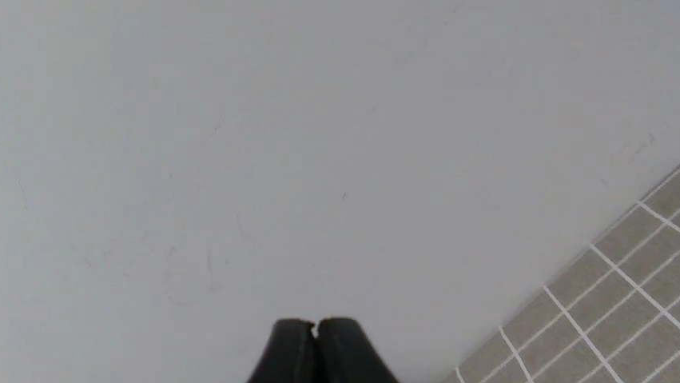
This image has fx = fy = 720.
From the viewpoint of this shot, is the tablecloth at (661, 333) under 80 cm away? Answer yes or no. Yes.
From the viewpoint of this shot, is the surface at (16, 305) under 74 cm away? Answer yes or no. Yes.
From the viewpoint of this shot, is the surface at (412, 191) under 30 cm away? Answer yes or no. No.
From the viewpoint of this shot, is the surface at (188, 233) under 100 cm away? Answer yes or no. Yes.
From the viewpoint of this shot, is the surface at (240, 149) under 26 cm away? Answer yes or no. No.
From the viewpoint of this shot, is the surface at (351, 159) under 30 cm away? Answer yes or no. No.
